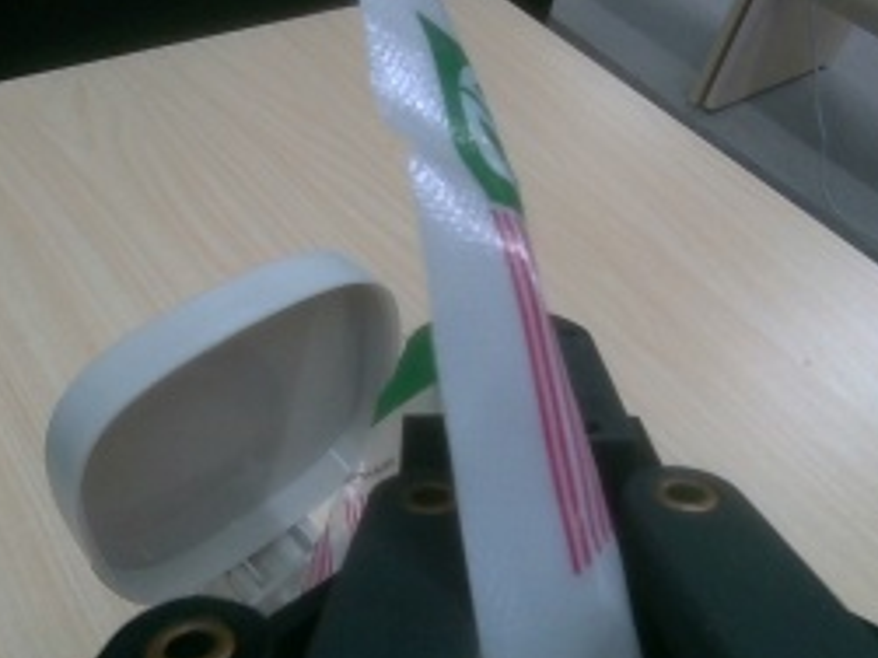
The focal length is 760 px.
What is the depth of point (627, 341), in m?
0.39
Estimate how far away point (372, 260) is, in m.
0.40
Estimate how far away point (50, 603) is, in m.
0.26
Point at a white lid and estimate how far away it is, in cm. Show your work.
Pixel: (211, 414)
Opposite edges: (72, 521), (392, 313)
Span in the image = √((392 - 72)² + (521 - 313)²) = 382 px
Real span ≈ 7.1 cm
Depth = focal length · real span / span in the image = 760 · 7.1 / 382 = 14.1 cm
